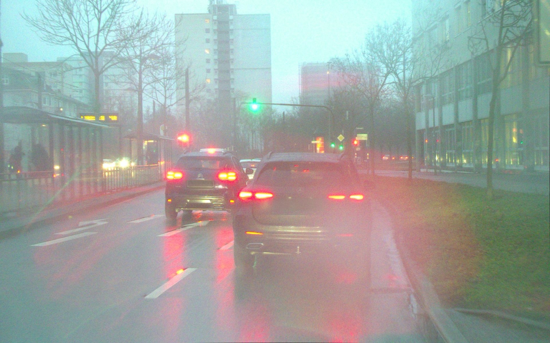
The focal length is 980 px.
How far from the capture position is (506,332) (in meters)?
8.56

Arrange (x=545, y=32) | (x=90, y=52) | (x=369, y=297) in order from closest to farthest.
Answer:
(x=545, y=32)
(x=369, y=297)
(x=90, y=52)

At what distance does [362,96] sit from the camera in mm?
10374

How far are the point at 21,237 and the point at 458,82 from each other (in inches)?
418

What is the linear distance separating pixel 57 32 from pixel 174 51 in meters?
4.75

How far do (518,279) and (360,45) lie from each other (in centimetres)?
311

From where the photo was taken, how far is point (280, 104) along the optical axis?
12.3 meters

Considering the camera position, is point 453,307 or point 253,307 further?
point 253,307

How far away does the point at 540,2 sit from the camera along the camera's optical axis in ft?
32.8

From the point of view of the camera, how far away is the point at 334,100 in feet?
40.1

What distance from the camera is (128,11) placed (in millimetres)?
37591

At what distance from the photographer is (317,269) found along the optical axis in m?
12.2

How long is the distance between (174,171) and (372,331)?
11.4m

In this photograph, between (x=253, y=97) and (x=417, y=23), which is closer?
(x=417, y=23)

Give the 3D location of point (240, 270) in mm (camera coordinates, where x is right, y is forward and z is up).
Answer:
(-411, 12300, -1278)

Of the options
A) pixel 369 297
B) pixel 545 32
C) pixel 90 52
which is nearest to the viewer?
pixel 545 32

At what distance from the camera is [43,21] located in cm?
3600

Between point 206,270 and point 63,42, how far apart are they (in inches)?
1016

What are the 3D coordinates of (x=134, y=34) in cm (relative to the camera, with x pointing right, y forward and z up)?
(-494, 3488, 472)

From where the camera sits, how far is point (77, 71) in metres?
36.0

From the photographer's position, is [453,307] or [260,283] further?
[260,283]

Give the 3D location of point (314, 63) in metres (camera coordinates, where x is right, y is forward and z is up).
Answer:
(0.52, 12.36, 1.31)

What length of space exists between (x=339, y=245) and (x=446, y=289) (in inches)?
75.8
